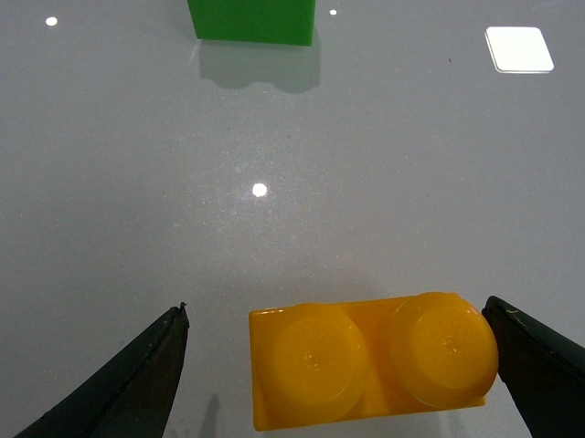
The block at (419, 353) is approximately 2.8 cm in width.
The block at (419, 353) lies at roughly 8.2 cm from the camera.
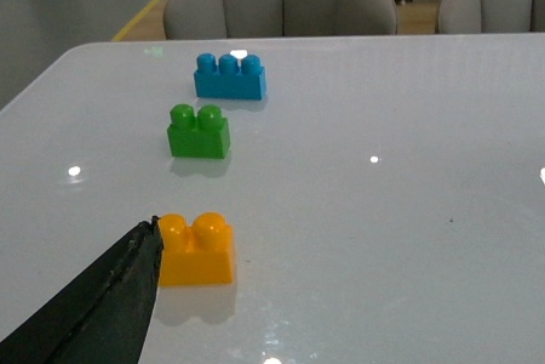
The block at (234, 80) lies at roughly 67.0 cm from the camera.
